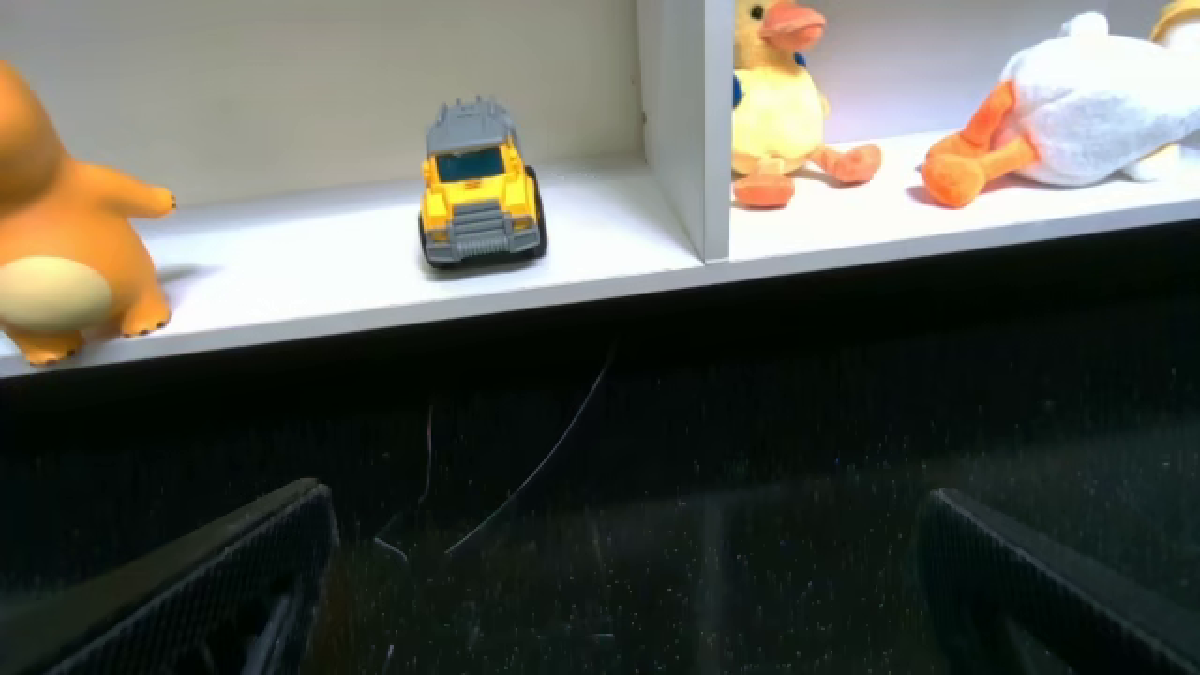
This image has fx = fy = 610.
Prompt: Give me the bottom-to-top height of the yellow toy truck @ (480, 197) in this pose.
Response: Around 7.0 cm.

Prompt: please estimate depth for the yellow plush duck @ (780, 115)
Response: Around 34.0 cm.

